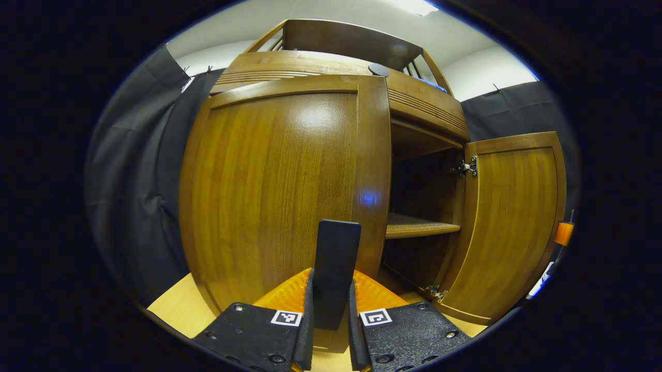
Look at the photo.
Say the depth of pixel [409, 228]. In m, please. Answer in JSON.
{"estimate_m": 0.289}
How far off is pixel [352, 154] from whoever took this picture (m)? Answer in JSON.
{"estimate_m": 0.150}
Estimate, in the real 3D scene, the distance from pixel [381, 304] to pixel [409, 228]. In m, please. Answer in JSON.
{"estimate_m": 0.254}
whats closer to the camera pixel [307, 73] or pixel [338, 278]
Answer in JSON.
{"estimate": "pixel [338, 278]"}
